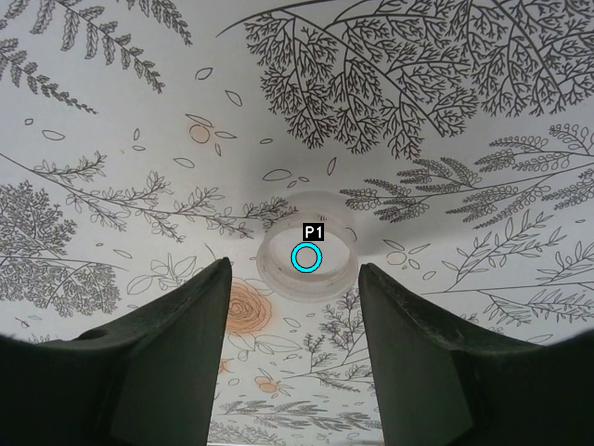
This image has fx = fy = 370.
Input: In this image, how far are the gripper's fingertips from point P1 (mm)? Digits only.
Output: 13
